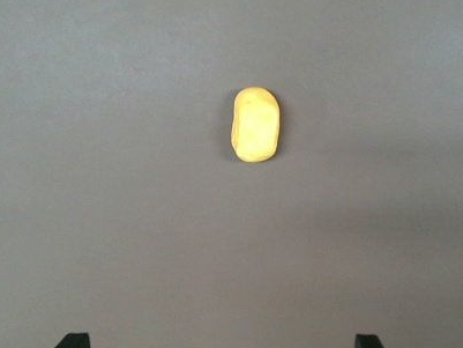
The object referred to as the potato at [258, 124] is roughly 9.4 cm long.
The potato at [258, 124] is roughly 5.9 cm across.
